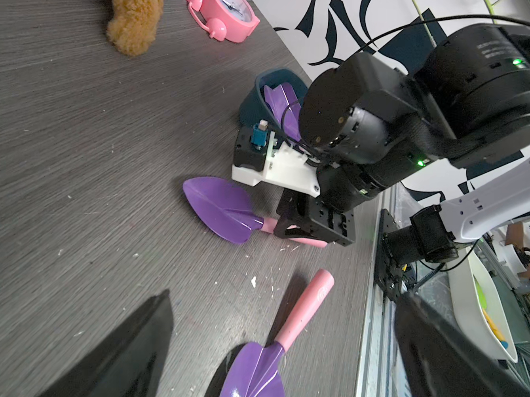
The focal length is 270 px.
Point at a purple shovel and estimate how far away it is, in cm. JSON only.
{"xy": [220, 202], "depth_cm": 30.7}
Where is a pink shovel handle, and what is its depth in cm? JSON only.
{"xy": [310, 301], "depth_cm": 31.4}
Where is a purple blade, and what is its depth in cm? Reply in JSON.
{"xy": [252, 386], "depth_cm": 24.8}
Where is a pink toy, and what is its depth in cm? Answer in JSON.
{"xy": [228, 14], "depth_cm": 46.9}
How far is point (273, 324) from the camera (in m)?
0.299
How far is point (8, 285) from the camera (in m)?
0.175
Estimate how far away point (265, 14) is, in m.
0.776
